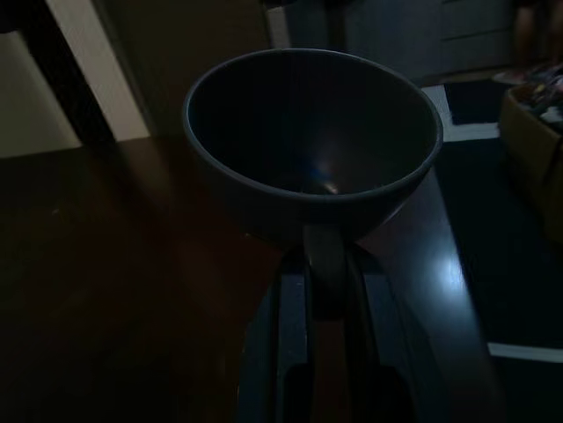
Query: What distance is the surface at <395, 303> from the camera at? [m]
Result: The surface at <395, 303> is at a depth of 0.078 m.
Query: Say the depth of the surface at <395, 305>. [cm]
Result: Looking through the camera, the surface at <395, 305> is about 7.7 cm away.
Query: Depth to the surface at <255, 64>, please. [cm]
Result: The surface at <255, 64> is at a depth of 15.7 cm.
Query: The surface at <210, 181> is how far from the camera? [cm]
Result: The z-distance from the camera to the surface at <210, 181> is 11.7 cm.
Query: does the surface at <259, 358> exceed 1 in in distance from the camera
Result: yes
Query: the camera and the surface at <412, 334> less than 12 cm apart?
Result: yes
